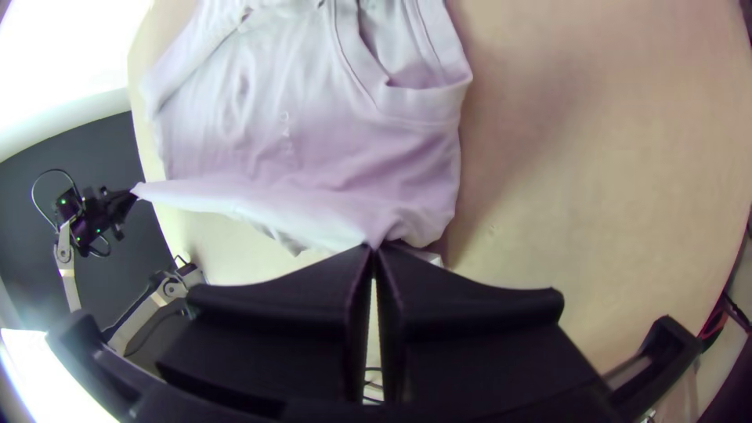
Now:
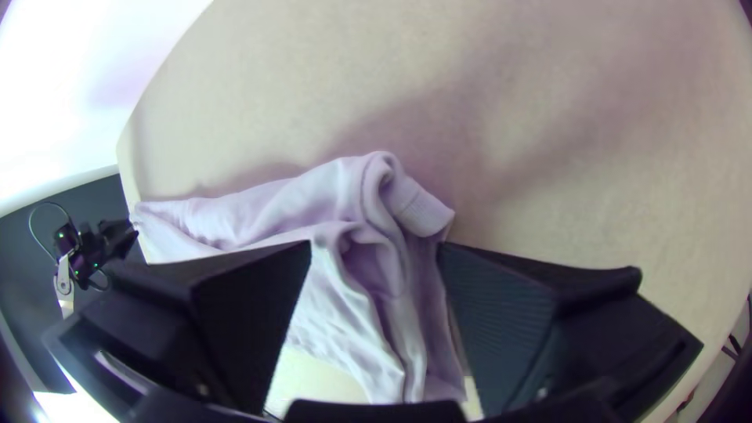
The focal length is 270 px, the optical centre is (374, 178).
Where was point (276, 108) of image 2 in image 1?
out of view
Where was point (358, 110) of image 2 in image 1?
out of view
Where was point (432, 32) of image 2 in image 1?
out of view
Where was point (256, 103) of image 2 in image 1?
out of view
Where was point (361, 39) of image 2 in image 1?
out of view
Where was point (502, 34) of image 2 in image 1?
out of view
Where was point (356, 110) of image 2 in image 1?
out of view
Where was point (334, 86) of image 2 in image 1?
out of view
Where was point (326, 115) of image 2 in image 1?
out of view
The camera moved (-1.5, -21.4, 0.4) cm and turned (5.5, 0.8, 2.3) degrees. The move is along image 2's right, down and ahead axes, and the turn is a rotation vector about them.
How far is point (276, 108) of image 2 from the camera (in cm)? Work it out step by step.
Match in image 1: out of view, so can't triangulate
Depth: about 16.4 cm
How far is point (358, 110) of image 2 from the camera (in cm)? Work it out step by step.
Match in image 1: out of view, so can't triangulate
Depth: about 13.8 cm
